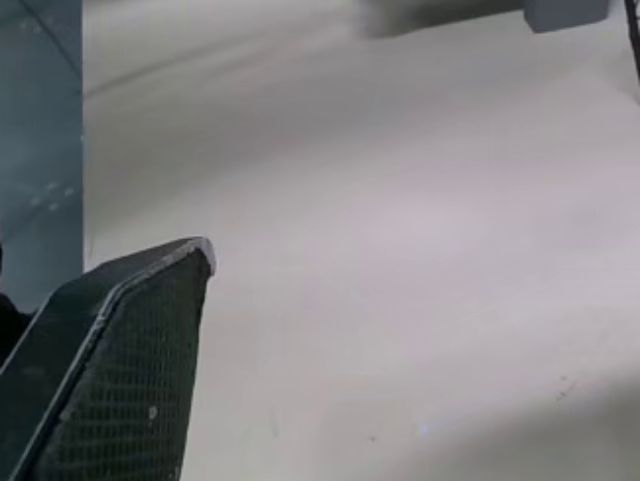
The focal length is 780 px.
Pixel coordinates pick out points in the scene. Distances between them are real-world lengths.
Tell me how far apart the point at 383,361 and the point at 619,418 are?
0.237 feet

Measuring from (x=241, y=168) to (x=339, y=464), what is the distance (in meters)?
0.141

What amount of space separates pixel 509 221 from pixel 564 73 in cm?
10.1

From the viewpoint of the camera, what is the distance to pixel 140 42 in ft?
1.303

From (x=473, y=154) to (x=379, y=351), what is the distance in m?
0.104

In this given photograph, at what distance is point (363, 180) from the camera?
30.6 cm

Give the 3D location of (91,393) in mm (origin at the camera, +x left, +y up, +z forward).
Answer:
(19, -13, 69)

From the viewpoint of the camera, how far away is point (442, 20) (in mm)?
382

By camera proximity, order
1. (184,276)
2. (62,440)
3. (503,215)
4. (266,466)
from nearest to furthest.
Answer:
(62,440)
(184,276)
(266,466)
(503,215)

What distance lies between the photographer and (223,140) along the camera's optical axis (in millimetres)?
334

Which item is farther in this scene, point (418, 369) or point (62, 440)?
point (418, 369)

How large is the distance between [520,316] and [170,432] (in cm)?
18.0

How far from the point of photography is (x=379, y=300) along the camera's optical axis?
261 mm

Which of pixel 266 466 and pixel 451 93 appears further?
pixel 451 93

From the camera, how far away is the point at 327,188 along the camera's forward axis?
12.03 inches

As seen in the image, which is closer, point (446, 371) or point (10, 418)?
point (10, 418)

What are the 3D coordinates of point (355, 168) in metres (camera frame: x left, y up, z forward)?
(-0.015, 0.029, 0.313)

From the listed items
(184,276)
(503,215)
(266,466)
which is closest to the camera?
(184,276)

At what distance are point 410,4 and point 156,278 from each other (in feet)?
1.115

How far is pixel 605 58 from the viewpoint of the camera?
0.347m

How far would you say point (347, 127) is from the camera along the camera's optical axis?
1.087ft

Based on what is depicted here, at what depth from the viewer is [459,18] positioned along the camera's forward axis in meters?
0.382

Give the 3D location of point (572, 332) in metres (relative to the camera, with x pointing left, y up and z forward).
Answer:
(-0.080, -0.029, 0.241)
